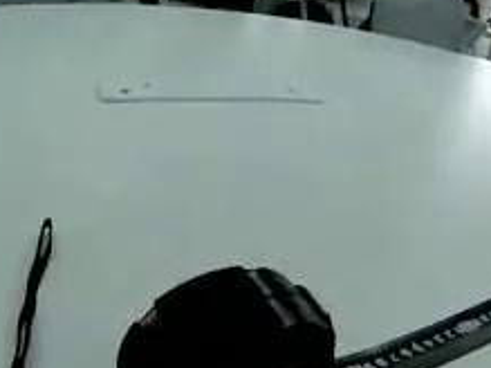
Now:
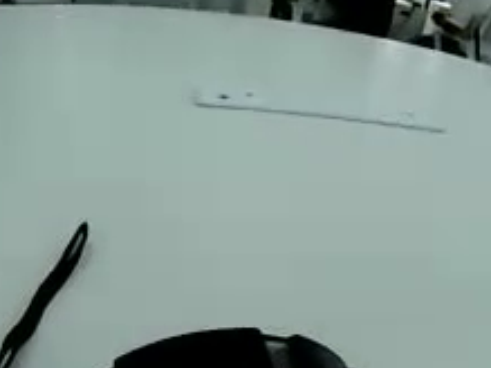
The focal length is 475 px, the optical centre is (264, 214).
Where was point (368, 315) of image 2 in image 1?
[287, 259]
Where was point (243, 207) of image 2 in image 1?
[168, 187]
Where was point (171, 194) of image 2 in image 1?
[107, 183]
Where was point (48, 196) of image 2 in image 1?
[4, 199]
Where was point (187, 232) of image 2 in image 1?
[130, 213]
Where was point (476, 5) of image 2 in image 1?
out of view
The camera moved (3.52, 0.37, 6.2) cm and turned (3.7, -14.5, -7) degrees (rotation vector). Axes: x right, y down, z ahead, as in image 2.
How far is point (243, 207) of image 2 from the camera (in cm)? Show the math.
In image 1: (168, 187)
Lens distortion: small
Corrected for the turn = (168, 187) rotated by (-3.7, 14.5, 7) degrees = (291, 214)
Parallax in x = 291 − 243 = 48 px
Pixels from centre = 291 − 264 = 27 px
Depth = (focal length × move right − pixels from centre × move ahead) ÷ parallax = (475 × 3.52 − 27 × 6.2) ÷ 48 = (1672 − 167.4) ÷ 48 = 1504.6 ÷ 48 = 31.3 cm
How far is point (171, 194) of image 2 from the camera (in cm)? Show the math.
In image 1: (107, 183)
Lens distortion: too large to triangulate
Estimated depth ≈ 31.0 cm
